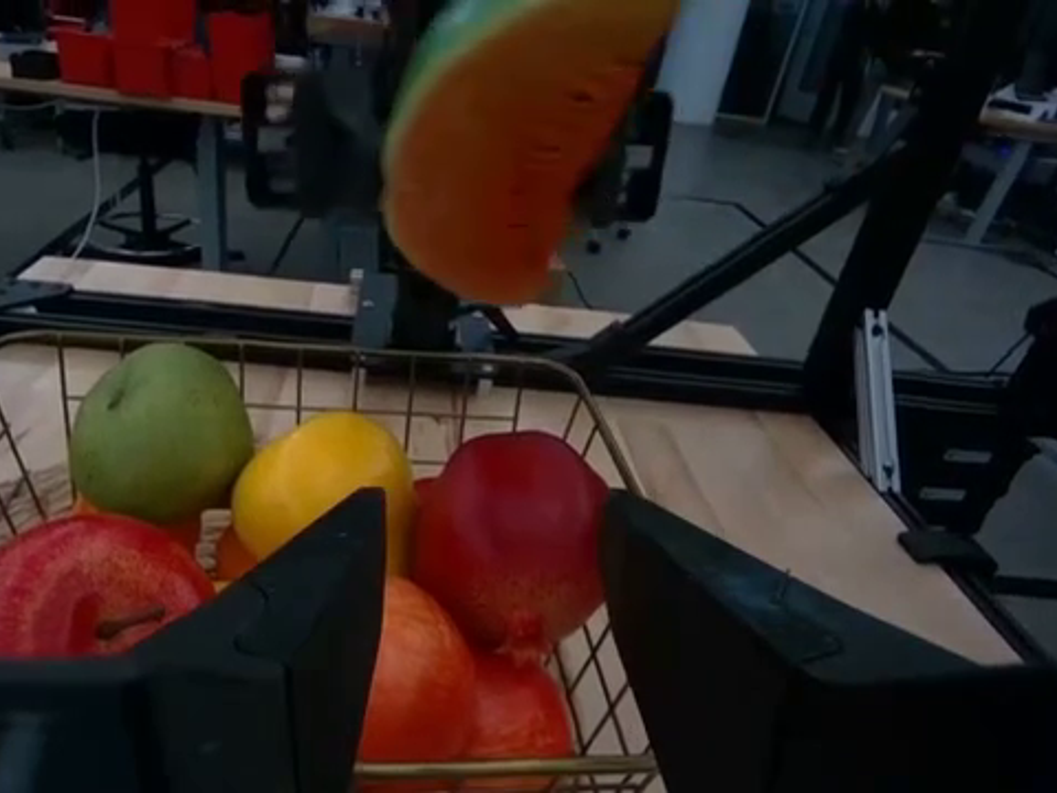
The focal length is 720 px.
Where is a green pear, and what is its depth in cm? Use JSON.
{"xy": [161, 432], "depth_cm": 28.3}
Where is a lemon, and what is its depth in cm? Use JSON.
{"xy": [338, 454], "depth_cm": 28.5}
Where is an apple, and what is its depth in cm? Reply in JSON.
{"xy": [93, 580], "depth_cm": 20.2}
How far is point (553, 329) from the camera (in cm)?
73.6
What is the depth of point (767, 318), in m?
3.098
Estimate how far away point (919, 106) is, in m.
0.516
